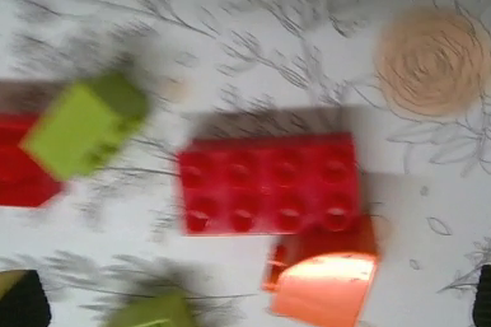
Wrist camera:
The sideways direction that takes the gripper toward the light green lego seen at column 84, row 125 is left.
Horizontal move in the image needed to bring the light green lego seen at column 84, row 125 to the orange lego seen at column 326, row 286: right.
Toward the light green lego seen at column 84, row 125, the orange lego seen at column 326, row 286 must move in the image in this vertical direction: up.
